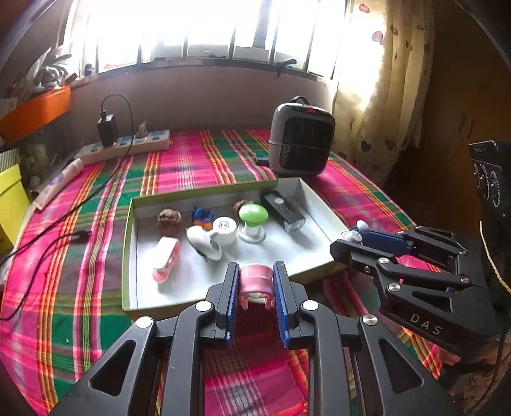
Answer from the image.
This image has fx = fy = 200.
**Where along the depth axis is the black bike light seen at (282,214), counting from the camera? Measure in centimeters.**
24.1 cm.

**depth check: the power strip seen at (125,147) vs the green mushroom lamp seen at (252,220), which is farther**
The power strip.

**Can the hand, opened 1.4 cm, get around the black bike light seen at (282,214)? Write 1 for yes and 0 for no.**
0

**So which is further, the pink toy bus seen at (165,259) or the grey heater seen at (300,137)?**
The grey heater.

